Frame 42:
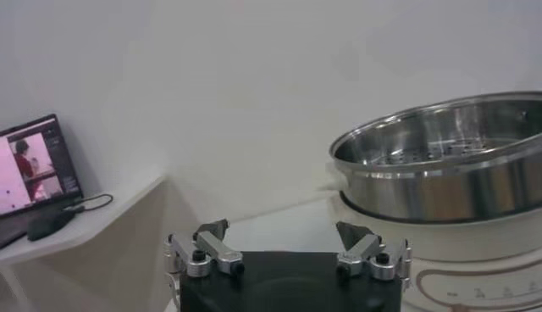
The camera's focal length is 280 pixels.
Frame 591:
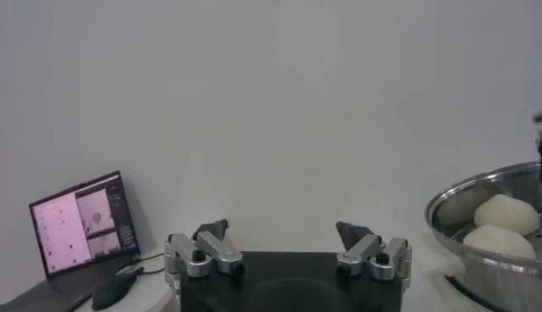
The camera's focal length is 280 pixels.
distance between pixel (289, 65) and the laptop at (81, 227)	0.789 m
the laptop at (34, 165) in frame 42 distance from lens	0.815 m
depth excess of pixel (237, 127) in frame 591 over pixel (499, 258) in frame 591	0.486 m
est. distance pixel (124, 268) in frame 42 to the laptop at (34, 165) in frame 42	0.420 m
